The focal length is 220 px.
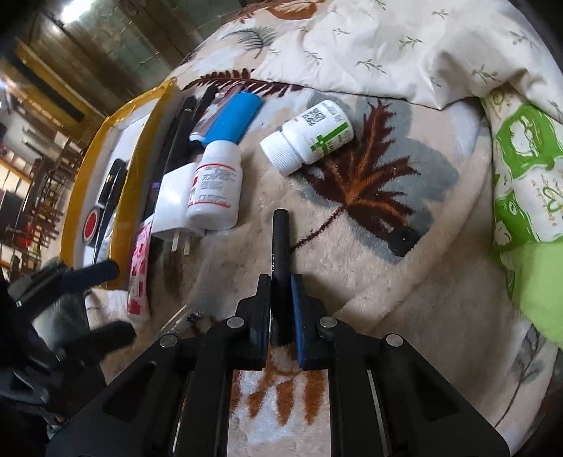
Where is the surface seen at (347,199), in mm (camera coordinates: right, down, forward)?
(41, -19, 128)

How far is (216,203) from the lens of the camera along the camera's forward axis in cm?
12.8

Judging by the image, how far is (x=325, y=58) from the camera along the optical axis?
0.15 metres

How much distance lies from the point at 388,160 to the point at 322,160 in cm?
4.5

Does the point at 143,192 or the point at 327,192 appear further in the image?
the point at 143,192

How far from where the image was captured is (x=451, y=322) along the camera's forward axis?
0.263 feet

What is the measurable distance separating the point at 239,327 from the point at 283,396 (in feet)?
0.21

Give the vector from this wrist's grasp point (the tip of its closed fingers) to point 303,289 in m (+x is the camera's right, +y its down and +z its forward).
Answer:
(0.011, -0.008, -0.026)

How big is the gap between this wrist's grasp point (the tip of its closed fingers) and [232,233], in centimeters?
5.3

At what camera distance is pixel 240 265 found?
0.459 feet

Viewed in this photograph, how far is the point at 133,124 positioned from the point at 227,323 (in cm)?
40.2

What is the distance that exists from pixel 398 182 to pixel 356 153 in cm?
3.6

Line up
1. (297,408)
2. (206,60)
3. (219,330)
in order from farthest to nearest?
(206,60) > (297,408) > (219,330)

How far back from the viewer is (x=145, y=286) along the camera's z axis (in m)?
0.15

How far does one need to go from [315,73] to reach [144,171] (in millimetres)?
198

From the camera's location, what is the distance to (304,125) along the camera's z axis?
0.12 meters

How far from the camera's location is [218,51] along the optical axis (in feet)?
0.95

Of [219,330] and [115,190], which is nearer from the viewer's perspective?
[219,330]

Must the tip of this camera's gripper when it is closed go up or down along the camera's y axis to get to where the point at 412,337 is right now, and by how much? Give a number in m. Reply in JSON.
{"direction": "down", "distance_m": 0.019}

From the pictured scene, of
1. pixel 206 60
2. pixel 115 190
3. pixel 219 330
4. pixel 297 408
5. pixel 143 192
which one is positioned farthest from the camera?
pixel 206 60

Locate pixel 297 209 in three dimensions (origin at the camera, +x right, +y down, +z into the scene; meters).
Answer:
(0.012, -0.013, 0.138)

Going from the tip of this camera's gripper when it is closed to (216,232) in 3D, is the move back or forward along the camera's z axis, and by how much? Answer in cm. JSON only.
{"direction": "forward", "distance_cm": 2.7}

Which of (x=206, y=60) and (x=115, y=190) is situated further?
(x=206, y=60)

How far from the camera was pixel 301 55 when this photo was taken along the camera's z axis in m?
0.16

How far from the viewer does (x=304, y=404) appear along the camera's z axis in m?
0.09

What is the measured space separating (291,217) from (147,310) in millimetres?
143

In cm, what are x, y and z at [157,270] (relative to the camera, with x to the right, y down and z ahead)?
(-11.0, 3.5, 17.0)
